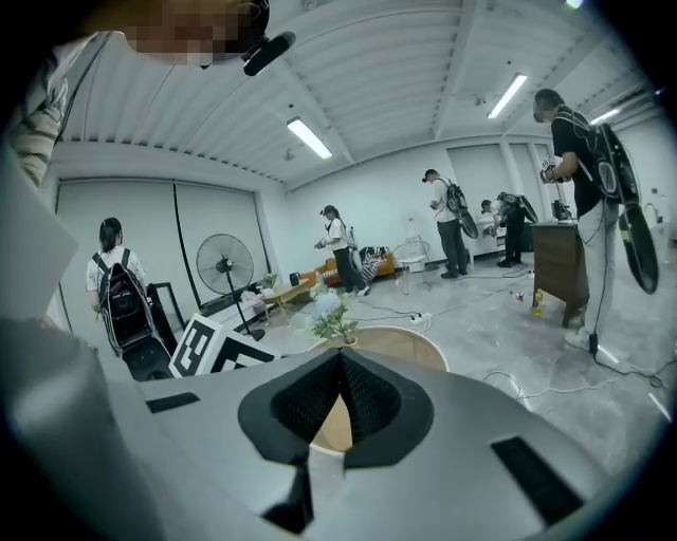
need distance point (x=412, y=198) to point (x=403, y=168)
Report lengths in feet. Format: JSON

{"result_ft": 2.3}

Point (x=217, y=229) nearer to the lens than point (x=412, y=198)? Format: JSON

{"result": true}

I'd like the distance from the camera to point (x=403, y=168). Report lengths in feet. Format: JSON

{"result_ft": 9.9}

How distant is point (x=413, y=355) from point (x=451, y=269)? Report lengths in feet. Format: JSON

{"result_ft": 7.1}

